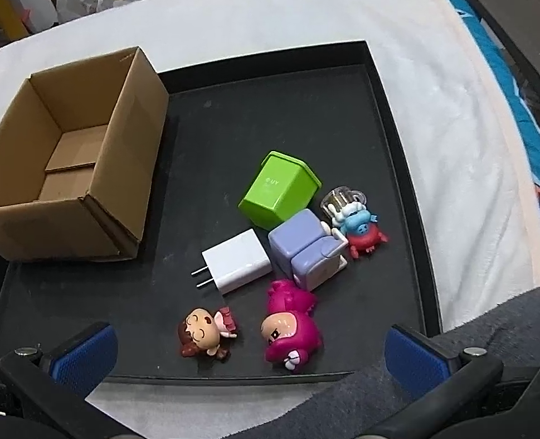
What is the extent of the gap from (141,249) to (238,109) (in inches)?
7.26

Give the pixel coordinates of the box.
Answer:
(66, 170)

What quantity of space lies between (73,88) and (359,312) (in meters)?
0.373

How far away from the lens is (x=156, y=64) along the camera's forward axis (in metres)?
0.552

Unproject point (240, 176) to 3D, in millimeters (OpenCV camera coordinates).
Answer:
(-28, -41, 390)

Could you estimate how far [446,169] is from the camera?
0.351 metres

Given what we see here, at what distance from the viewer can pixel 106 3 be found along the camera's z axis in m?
1.374

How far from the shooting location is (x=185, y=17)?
62.0cm

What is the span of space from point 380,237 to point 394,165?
0.081 m

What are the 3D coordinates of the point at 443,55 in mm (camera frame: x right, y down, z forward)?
(213, -200, 448)

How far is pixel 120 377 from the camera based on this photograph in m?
0.282

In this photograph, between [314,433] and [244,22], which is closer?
[314,433]

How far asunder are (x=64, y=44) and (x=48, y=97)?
344 mm

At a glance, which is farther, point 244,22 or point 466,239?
point 244,22

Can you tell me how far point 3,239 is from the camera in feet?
1.041

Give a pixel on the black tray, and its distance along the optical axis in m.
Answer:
(400,170), 0.348 m

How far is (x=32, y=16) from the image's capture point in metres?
1.580

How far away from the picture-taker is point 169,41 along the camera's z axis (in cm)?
58.4

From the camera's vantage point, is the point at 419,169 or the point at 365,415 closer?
the point at 365,415
